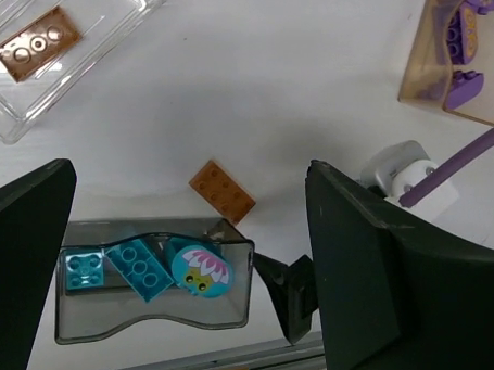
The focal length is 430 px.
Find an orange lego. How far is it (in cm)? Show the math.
Location: (212, 183)
Edge pixels: (212, 204), (234, 180)
Apparent span = sqrt((234 - 212)^2 + (204 - 180)^2) = 33 px
Real span ≈ 3.1 cm
Depth = focal length * real span / apparent span = 430 * 3.1 / 33 = 40.4 cm
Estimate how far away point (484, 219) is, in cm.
51.1
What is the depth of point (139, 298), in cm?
38.9
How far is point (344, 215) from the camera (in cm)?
10.2
